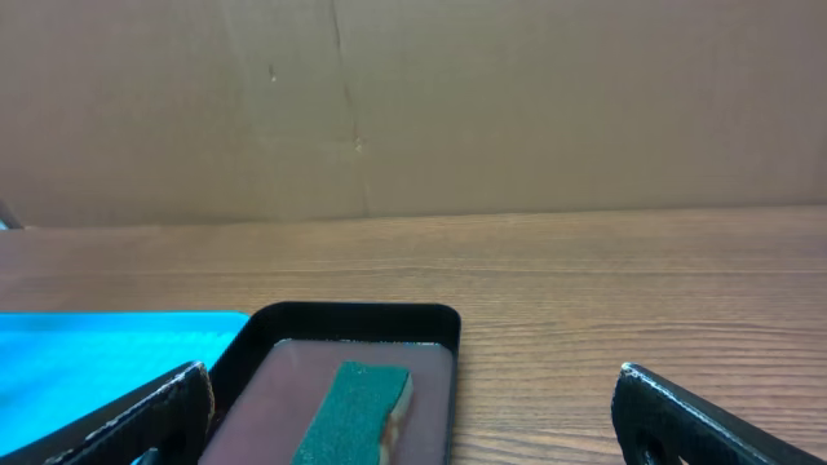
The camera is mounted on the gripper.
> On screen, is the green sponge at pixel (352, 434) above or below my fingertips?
Below.
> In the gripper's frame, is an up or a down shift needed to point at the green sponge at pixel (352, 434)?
Down.
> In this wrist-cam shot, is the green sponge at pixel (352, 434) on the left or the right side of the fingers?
Left.
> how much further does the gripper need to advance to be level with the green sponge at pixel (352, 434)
115 millimetres.
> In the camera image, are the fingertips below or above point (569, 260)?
Below.
